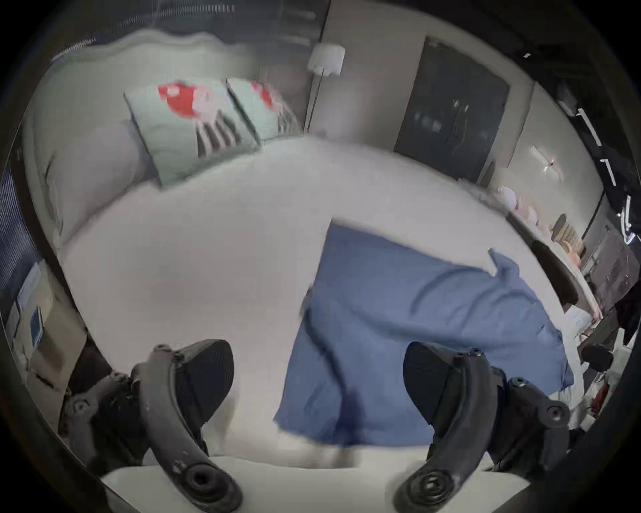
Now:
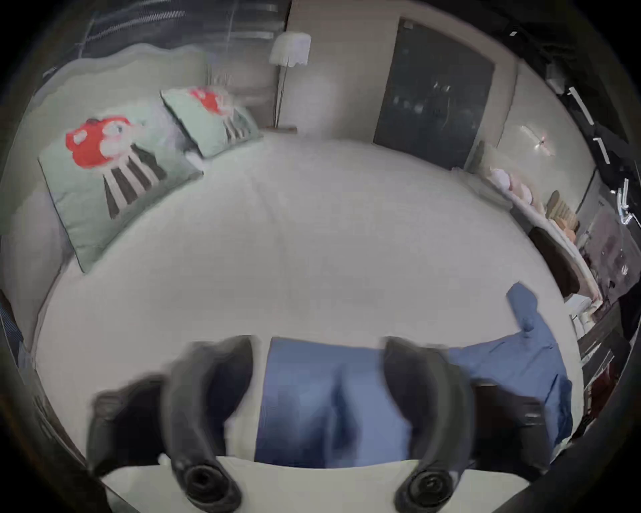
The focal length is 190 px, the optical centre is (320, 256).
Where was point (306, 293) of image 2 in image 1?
[350, 204]
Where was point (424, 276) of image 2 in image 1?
[423, 216]
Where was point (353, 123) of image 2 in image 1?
[376, 134]
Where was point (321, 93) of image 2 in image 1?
[349, 104]
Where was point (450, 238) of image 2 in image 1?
[445, 208]
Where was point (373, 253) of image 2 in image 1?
[389, 199]
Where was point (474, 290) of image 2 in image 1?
[460, 234]
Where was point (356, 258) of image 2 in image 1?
[378, 198]
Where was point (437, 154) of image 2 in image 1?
[451, 169]
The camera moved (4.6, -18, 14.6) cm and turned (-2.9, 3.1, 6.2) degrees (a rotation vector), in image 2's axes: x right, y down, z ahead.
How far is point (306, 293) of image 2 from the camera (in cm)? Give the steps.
Match in image 1: (350, 204)
Lens distortion: small
Without the rotation = (350, 204) rotated by (2.9, -3.1, -6.2) degrees = (334, 191)
Disparity in y = 191 - 293 = -102 px
Pixels from centre = 191 - 256 = -65 px
Depth = (focal length * move down - pixels from centre * move ahead) / disparity = (190 * (-18) - (-65) * 14.6) / (-102) = (-3420 - (-949)) / (-102) = -2471 / (-102) = 24.2 cm
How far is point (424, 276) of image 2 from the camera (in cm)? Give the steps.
Match in image 1: (423, 216)
Lens distortion: too large to triangulate
Estimated depth ~ 28.6 cm
